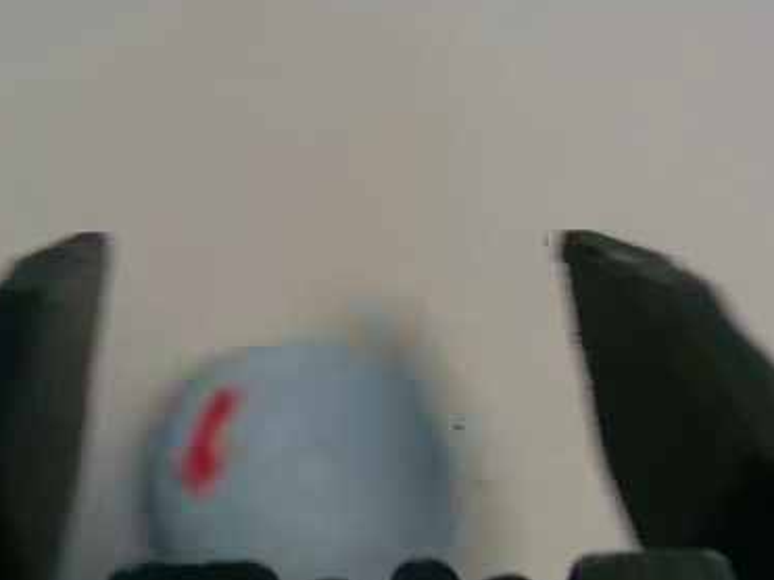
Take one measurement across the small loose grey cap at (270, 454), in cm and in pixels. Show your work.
Physical size ≈ 5.9 cm
Edge pixels: (143, 452), (455, 459)
Size in pixels = √((455 - 143)² + (459 - 452)²) = 312 px
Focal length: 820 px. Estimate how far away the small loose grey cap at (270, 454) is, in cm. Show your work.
Depth = focal length × physical size / size in pixels = 820 × 5.9 / 312 = 15.5 cm
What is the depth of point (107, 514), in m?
0.149
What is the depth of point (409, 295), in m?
0.176
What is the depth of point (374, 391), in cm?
16.1
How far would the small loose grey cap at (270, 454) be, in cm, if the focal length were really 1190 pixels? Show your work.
Depth = focal length × physical size / size in pixels = 1190 × 5.9 / 312 = 22.5 cm
